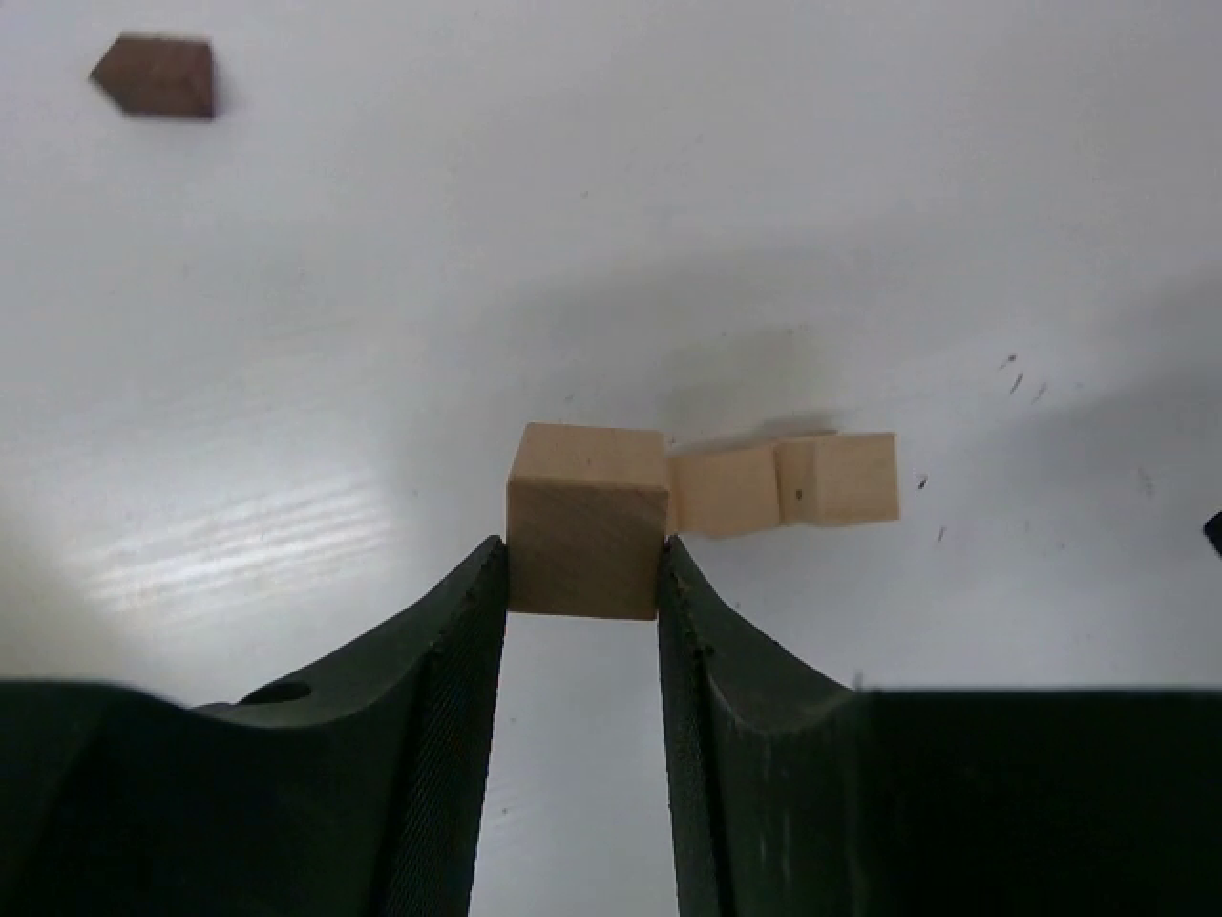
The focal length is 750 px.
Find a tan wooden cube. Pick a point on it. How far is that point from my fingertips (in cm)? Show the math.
Where the fingertips would meet: pixel (580, 549), depth ≈ 14.9 cm
Tan wooden cube: pixel (722, 491), depth ≈ 26.7 cm
Ahead = object depth − fingertip depth = 26.7 − 14.9 = 11.8 cm
Right of the fingertips ≈ 4.6 cm
Down from the fingertips ≈ -0.7 cm
Straight-line distance = √(ahead² + right² + down²) = √(11.8² + 4.6² + (-0.7)²) = 12.7 cm
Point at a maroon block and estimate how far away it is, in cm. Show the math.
Pixel: (149, 75)
Edge pixels: (150, 113), (156, 37)
Size in pixels = √((156 − 150)² + (113 − 37)²) = 76 px
Actual size ≈ 2.6 cm
Distance from the camera = focal length × actual size / size in pixels = 750 × 2.6 / 76 = 25.7 cm
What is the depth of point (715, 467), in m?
0.269
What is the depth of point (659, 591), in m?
0.141
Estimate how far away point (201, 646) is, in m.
0.271
